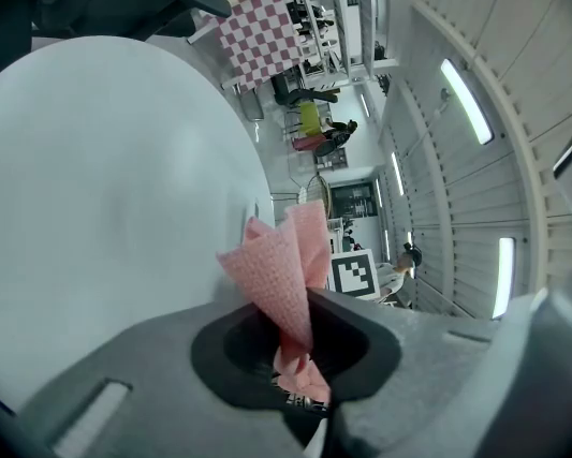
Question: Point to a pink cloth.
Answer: 277,266

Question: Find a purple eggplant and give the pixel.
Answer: This image doesn't seem to have a purple eggplant in it.

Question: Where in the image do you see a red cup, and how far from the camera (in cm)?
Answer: I can't find the red cup in this picture.

